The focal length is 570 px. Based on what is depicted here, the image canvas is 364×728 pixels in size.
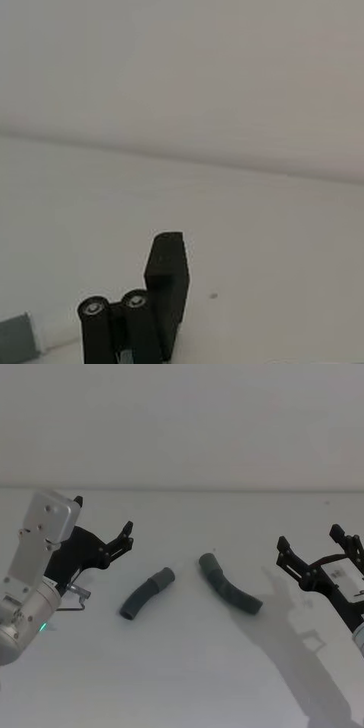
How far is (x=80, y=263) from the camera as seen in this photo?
1.270ft

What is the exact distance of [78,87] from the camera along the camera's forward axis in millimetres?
517

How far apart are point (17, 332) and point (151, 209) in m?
0.144

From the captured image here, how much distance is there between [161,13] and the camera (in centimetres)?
44.7

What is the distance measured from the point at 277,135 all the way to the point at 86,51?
0.568 ft

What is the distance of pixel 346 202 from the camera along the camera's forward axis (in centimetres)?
42.7

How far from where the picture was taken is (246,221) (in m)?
0.411

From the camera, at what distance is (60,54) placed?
19.91 inches

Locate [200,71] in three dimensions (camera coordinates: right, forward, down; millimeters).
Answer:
(16, 461, -88)

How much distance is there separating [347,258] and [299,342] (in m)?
0.081

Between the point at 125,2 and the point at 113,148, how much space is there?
0.136m

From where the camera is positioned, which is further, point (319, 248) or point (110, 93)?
point (110, 93)

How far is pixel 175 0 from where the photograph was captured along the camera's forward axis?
0.437 m

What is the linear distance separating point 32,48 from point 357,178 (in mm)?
295

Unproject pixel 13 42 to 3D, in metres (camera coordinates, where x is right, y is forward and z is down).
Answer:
(-0.140, 0.517, -0.118)

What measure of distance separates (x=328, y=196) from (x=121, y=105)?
19.7 centimetres

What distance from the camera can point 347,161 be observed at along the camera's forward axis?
447 millimetres

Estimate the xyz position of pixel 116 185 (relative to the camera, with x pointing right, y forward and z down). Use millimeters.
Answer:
(-49, 464, 2)

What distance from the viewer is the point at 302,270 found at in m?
0.365
